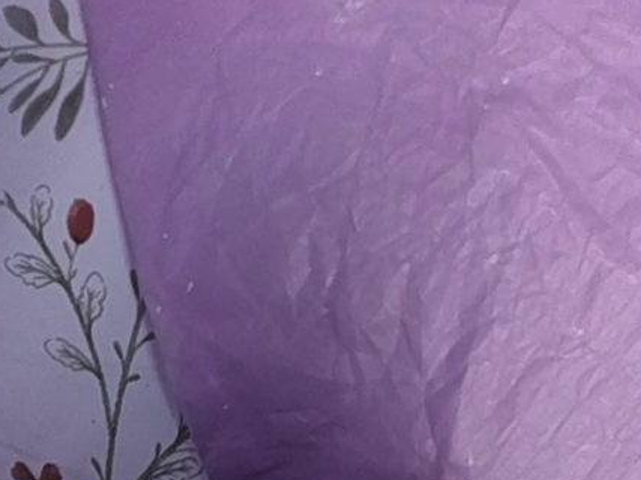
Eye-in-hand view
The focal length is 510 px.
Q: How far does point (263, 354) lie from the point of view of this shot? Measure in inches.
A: 3.5 in
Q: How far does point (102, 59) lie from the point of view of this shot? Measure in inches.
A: 3.4 in
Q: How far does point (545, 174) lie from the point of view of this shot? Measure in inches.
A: 3.6 in
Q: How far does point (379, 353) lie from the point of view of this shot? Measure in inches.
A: 3.6 in
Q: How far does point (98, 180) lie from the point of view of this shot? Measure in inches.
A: 3.4 in
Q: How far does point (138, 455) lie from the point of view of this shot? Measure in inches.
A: 3.5 in
